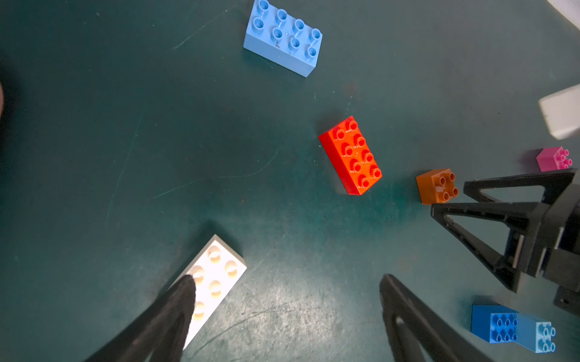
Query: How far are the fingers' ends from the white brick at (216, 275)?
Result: About 0.068 metres.
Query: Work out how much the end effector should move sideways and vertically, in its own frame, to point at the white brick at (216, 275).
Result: 0.049 metres left / 0.033 metres down.
